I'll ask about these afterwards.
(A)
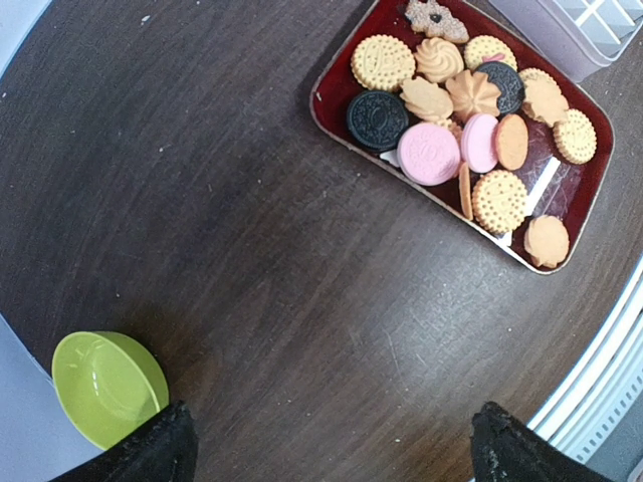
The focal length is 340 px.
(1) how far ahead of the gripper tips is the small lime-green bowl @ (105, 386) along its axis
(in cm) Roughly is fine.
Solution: 11
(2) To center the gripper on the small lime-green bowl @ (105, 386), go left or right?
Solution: left
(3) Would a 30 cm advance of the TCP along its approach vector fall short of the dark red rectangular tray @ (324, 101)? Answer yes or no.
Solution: No
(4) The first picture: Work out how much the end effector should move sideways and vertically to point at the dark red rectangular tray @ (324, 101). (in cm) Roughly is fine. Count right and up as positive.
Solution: [-1, +9]
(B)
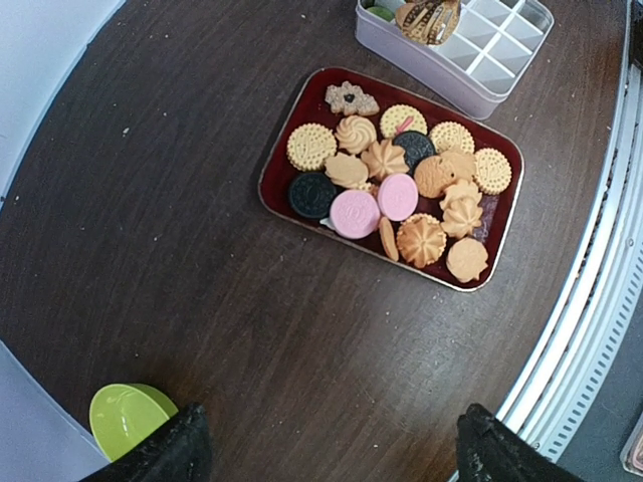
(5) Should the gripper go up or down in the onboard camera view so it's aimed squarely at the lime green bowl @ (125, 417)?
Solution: down
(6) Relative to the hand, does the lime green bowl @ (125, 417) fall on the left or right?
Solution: left
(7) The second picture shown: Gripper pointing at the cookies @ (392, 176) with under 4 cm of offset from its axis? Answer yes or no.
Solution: No
